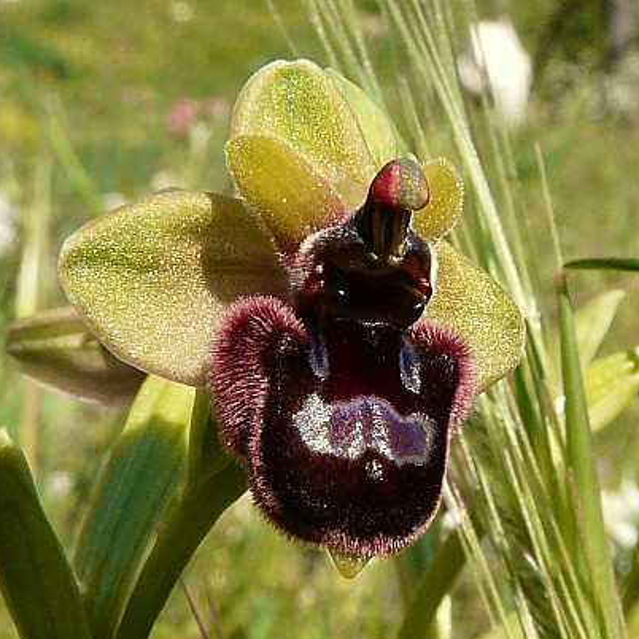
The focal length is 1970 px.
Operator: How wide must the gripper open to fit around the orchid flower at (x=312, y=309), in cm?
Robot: My estimate is 2.3 cm.
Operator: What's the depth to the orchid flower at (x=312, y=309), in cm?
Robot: 10.0 cm, roughly.
